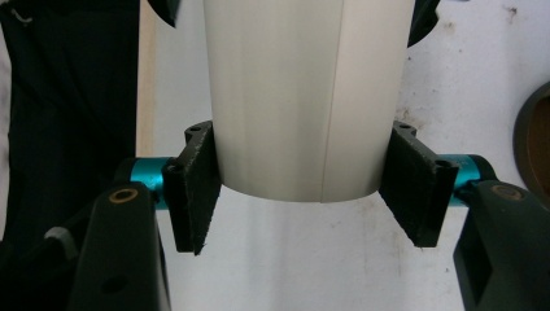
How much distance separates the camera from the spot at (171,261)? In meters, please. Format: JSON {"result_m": 0.182}
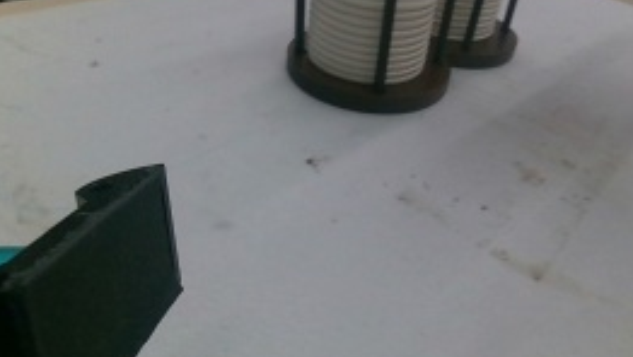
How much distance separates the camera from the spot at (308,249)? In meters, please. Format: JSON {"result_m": 0.218}
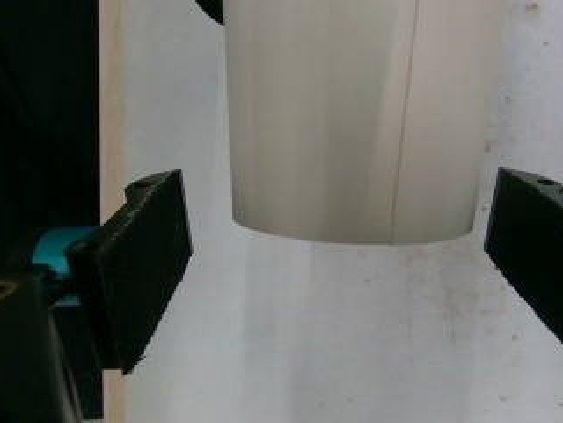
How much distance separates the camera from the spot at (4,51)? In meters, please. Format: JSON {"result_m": 0.305}
